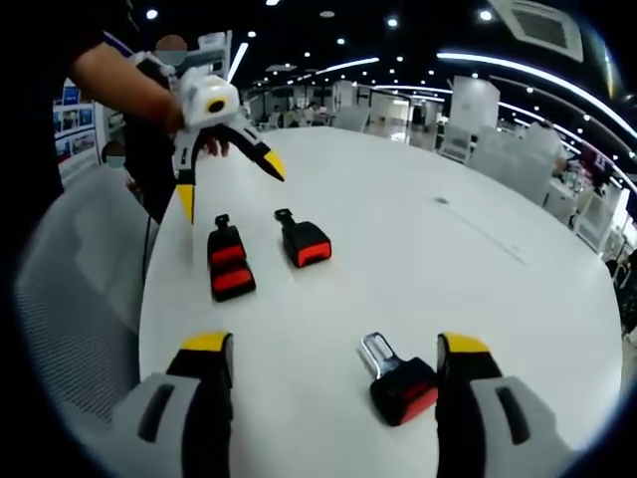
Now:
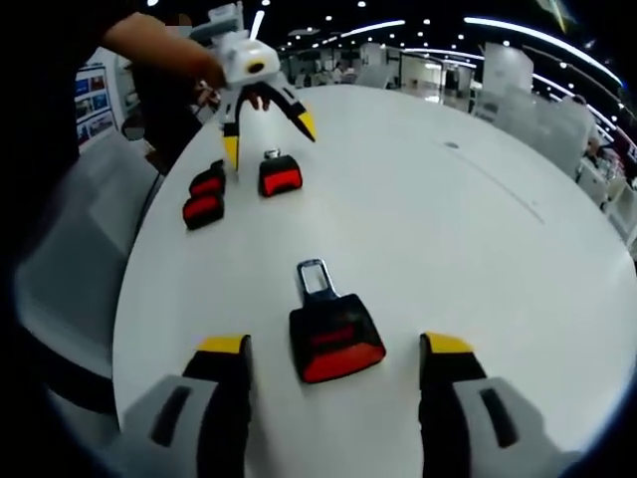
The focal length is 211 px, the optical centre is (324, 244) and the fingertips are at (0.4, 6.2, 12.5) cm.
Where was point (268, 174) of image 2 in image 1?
[302, 246]
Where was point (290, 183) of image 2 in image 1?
[320, 254]
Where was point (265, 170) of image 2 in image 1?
[295, 241]
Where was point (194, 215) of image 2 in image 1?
[228, 289]
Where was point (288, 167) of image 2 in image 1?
[319, 239]
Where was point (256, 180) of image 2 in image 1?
[279, 247]
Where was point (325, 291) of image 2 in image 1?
[391, 358]
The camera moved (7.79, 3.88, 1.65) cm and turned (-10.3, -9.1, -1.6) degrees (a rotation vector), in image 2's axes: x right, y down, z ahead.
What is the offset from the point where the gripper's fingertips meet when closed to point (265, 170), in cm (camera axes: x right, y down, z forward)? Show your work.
In image 1: (295, 241)
Lens distortion: too large to triangulate
Depth ≈ 23.5 cm
Right of the camera ≈ -7.1 cm
Down from the camera ≈ -8.8 cm
From the fingertips = (right, down, depth) − fingertips = (-7.1, -8.8, 23.5) − (0.4, 6.2, 12.5) = (-7.5, -15.0, 11.0) cm
Would the fingertips close on that exact spot? no
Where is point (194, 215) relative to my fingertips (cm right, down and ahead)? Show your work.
In image 1: (228, 289)
Lens distortion: too large to triangulate
Depth ≈ 20.5 cm
Right of the camera ≈ -14.8 cm
Down from the camera ≈ -3.2 cm
From the fingertips = (right, down, depth) − fingertips = (-14.8, -3.2, 20.5) − (0.4, 6.2, 12.5) = (-15.2, -9.4, 8.0) cm
Would the fingertips close on that exact spot? no
